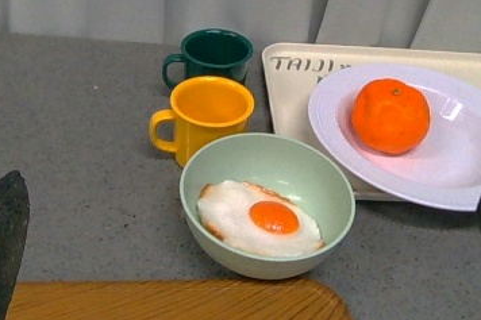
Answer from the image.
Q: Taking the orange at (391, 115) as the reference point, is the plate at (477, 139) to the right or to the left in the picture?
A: right
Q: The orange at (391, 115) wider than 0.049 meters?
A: yes
